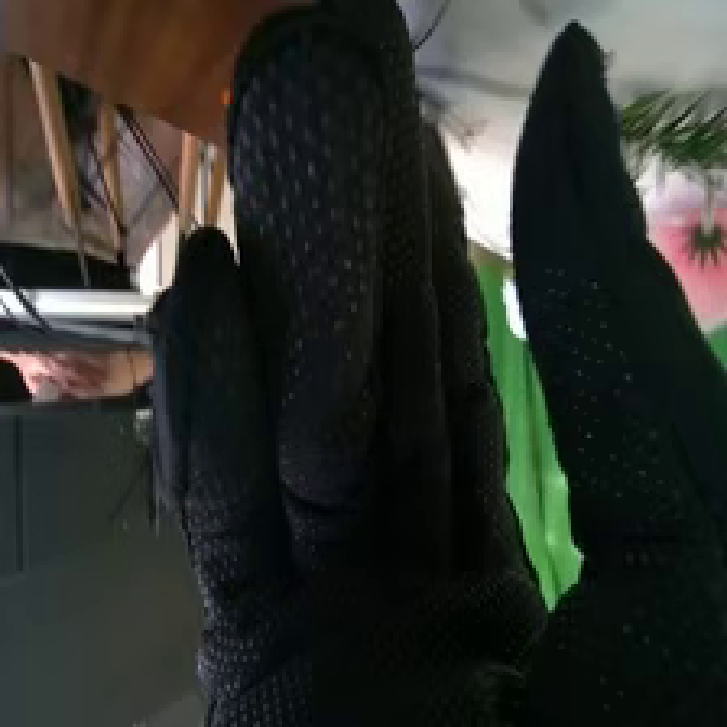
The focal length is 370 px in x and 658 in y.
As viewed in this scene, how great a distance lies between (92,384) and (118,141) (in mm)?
424

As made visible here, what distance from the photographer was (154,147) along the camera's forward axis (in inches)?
36.06

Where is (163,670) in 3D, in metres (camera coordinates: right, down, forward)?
(-0.408, 0.349, 0.730)

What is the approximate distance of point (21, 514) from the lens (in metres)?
0.587

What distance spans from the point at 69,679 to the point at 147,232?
0.602 m

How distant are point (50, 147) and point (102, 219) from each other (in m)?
0.255

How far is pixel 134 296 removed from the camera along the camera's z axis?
1.848 feet

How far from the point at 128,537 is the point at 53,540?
11.0 cm

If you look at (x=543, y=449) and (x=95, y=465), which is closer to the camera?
(x=95, y=465)

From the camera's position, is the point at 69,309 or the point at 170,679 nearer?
the point at 69,309

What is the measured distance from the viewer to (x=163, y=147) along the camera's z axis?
0.891 metres

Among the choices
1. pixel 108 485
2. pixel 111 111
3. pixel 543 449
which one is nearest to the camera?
pixel 108 485

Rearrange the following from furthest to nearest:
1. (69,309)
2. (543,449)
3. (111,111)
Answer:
1. (543,449)
2. (111,111)
3. (69,309)

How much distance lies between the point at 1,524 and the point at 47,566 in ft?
0.237

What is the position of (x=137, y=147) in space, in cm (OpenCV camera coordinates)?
(-59.8, -31.3, 94.9)

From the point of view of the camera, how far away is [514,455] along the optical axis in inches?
53.22

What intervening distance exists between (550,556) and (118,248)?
143.1cm

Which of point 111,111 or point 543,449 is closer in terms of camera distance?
point 111,111

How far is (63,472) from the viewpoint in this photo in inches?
24.76

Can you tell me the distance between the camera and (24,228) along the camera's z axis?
0.947 m

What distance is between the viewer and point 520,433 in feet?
4.397

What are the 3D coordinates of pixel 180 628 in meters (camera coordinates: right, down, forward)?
(-0.388, 0.312, 0.755)

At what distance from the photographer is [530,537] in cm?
132.0
